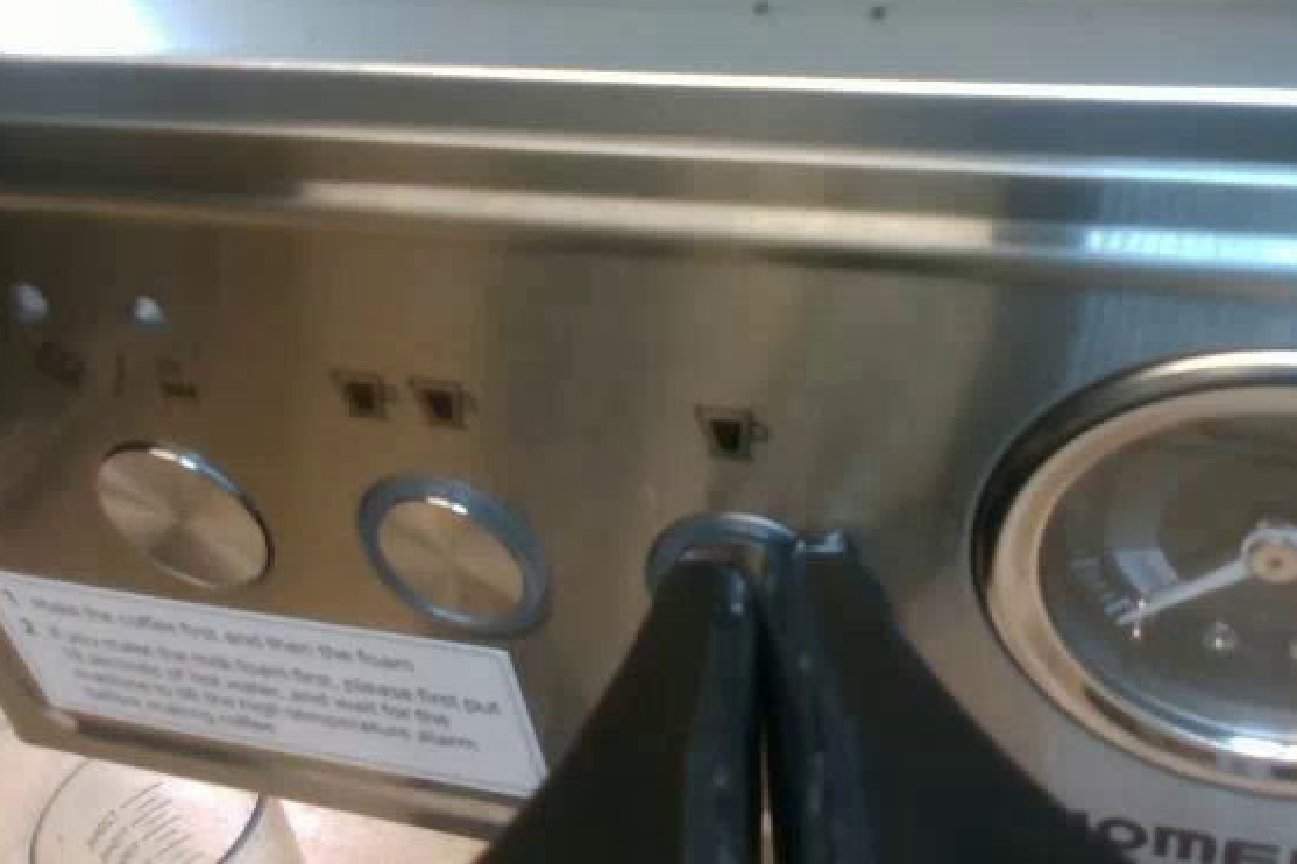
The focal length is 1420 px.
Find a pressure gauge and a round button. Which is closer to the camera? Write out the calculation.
Pressure gauge: pixel (1225, 562), depth ≈ 11.7 cm
Round button: pixel (164, 497), depth ≈ 14.8 cm
Comparison: 11.7 < 14.8
Closer to the camera: pressure gauge
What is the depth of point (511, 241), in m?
0.118
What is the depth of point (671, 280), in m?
0.115
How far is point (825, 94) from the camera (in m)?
0.103
